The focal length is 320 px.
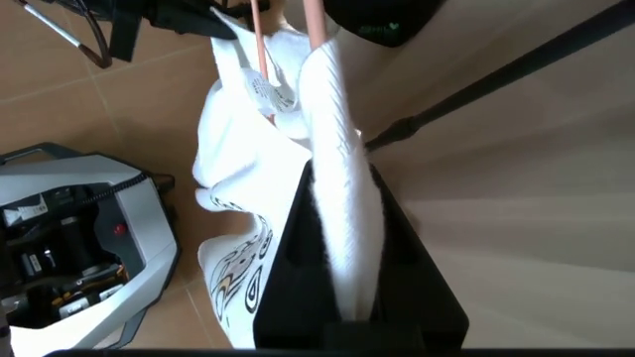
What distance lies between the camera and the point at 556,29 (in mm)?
475

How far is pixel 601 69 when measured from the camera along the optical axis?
0.443m

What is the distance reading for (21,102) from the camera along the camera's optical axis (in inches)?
40.79

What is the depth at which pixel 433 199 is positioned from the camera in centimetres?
105.5

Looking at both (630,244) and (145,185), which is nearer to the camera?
(630,244)

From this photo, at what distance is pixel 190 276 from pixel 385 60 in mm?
975

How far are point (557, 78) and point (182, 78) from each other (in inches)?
45.98

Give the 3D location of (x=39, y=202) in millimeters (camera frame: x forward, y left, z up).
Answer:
(844, 749, -56)

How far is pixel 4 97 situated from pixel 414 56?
1.293 m

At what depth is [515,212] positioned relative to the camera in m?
0.759

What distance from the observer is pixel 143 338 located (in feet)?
3.503

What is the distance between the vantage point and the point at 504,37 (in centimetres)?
56.2

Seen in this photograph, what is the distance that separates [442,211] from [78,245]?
3.579 feet

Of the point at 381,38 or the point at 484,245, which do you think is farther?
the point at 484,245

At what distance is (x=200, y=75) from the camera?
1232mm

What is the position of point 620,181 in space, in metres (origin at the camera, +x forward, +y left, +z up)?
(0.503, -0.488, 0.001)

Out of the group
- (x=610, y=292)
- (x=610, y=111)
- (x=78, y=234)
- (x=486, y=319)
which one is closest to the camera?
(x=610, y=111)

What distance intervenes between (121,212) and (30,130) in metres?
0.503

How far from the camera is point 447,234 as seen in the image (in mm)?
1090

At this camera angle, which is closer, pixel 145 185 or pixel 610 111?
pixel 610 111

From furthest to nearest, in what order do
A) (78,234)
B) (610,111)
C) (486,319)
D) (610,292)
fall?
(486,319), (78,234), (610,292), (610,111)

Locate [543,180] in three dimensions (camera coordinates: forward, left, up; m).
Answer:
(0.641, -0.462, 0.002)

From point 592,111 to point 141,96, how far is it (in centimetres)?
128.1
